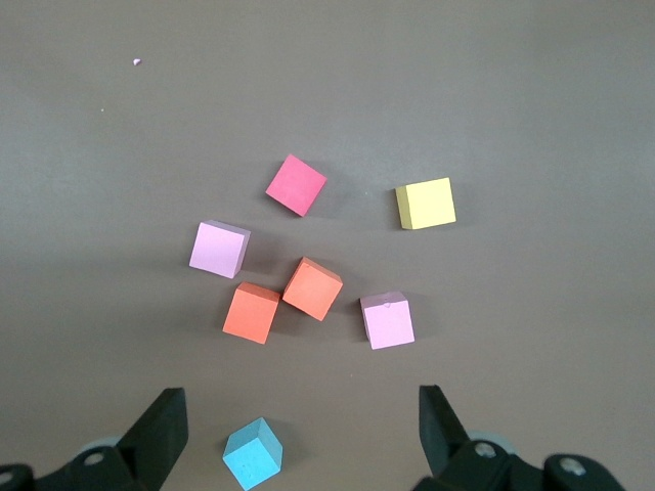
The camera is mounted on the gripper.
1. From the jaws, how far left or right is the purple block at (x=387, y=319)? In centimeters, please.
Right by 9.2 centimetres.
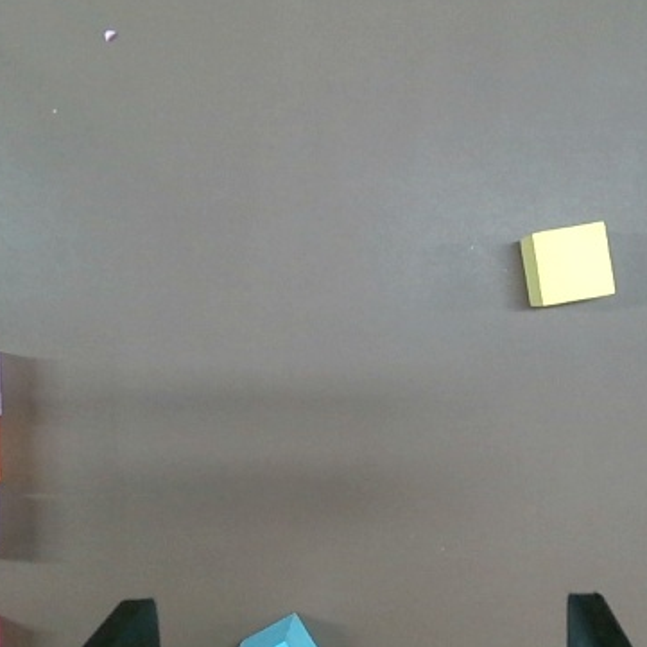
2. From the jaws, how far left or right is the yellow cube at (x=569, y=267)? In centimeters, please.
Right by 13.9 centimetres.
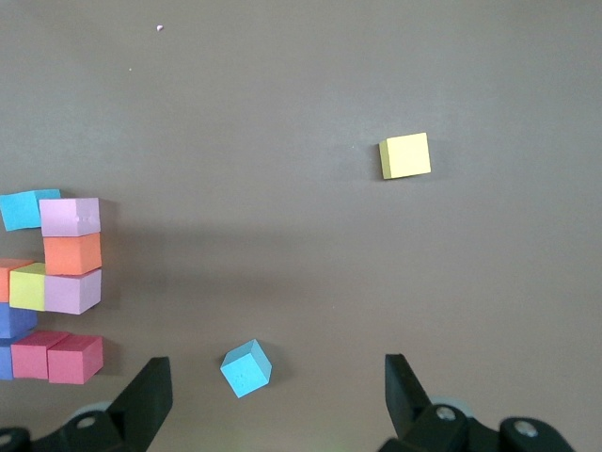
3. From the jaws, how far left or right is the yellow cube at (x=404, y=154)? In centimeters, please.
Right by 16.3 centimetres.
